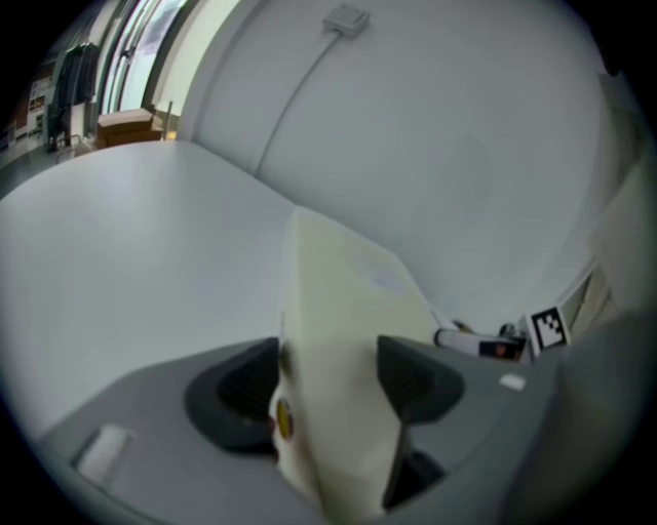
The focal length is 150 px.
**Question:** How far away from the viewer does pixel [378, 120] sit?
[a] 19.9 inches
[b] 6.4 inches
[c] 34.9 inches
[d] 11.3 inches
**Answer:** [d]

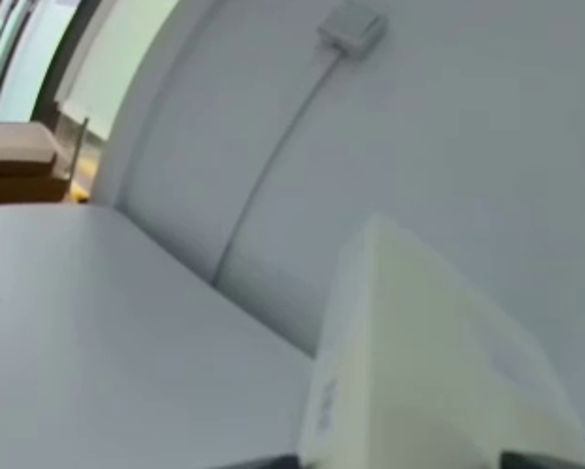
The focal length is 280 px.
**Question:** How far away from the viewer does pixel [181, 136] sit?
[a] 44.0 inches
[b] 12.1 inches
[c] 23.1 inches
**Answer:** [c]

